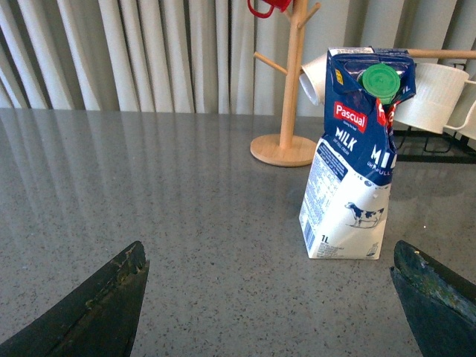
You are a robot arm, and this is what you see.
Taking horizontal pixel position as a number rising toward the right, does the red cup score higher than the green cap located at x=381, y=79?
no

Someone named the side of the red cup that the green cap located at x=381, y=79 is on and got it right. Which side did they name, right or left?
right

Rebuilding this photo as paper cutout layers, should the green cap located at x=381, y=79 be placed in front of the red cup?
yes

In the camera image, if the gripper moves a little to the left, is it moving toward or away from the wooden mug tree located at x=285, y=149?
away from

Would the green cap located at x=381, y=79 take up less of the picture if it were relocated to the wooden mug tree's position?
yes

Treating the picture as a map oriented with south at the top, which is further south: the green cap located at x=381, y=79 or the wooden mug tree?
the green cap

